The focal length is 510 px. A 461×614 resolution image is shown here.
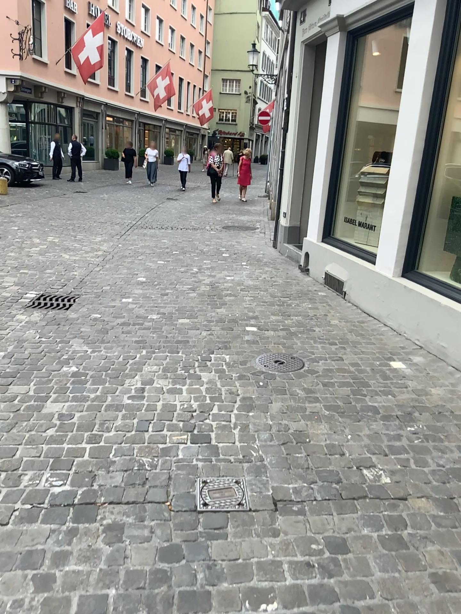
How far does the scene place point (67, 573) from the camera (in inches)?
65.8

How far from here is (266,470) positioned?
7.46 feet

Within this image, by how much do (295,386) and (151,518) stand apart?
4.66ft

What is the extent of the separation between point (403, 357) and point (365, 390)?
2.42 ft

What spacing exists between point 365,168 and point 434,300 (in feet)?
5.33

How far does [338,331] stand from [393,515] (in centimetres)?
230

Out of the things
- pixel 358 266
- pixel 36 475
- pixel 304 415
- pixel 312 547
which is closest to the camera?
pixel 312 547

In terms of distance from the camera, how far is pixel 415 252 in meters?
4.33

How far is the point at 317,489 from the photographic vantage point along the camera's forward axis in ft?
7.04

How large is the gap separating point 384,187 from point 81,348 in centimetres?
284

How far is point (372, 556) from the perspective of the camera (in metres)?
1.78

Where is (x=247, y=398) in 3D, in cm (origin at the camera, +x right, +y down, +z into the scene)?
(10, 57, 295)

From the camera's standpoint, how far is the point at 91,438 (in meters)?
2.45

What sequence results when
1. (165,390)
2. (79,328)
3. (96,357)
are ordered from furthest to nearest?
(79,328) > (96,357) > (165,390)

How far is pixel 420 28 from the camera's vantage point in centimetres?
377

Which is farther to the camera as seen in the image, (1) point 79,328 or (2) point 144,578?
(1) point 79,328

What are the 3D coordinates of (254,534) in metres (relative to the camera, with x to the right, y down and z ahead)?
(0.09, 0.86, 1.87)

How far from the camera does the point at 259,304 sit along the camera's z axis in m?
4.84

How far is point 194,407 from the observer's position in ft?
9.23

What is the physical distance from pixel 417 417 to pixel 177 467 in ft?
4.50

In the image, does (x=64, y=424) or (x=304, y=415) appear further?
(x=304, y=415)

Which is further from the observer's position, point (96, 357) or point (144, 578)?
point (96, 357)

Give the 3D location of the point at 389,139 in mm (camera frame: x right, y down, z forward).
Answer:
(1359, -1375, 4348)
